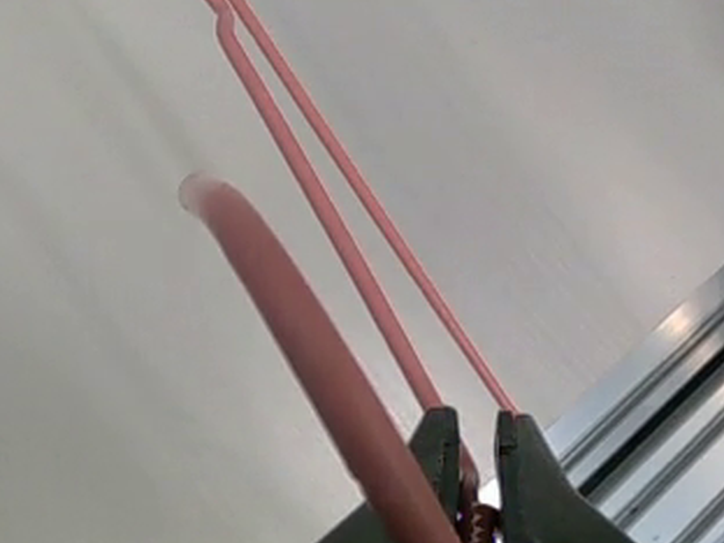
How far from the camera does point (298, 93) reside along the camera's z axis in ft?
1.43

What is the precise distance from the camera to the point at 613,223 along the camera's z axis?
1.473 feet

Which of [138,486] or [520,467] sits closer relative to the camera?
[520,467]

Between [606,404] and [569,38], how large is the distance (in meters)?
0.19

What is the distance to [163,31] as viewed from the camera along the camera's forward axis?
443mm

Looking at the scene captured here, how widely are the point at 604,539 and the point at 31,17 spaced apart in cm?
41.2

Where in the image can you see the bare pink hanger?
(323, 372)

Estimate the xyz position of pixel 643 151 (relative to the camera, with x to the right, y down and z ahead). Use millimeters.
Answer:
(147, -62, 459)

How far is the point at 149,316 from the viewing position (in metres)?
0.41

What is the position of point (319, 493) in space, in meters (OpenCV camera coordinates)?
(-0.018, 0.099, 0.407)

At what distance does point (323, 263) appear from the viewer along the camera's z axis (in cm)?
42.9

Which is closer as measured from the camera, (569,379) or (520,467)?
(520,467)

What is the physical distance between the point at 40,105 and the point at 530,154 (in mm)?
226

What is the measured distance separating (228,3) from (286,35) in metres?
0.03

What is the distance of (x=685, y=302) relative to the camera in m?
0.45

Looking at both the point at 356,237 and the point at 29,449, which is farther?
the point at 356,237

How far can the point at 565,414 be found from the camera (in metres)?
0.43

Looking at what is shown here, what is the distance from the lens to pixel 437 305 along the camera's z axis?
424mm
